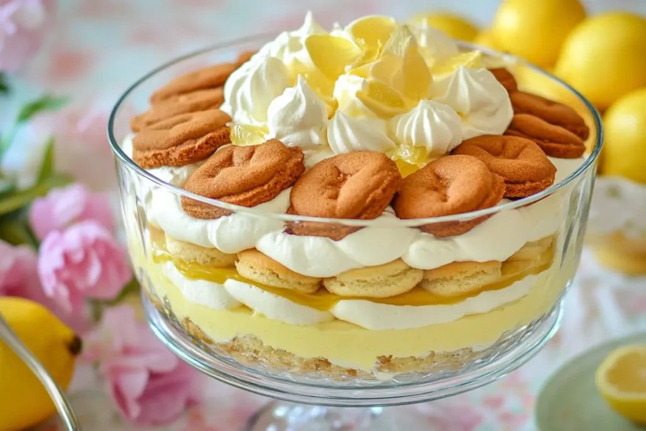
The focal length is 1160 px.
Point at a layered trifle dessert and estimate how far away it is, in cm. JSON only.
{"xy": [354, 201], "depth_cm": 45.3}
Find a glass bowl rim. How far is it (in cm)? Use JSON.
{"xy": [328, 219], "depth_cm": 44.2}
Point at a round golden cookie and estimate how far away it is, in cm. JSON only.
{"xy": [243, 177], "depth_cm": 47.1}
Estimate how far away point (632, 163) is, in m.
0.668
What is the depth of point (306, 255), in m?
0.453
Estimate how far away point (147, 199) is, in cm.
48.7
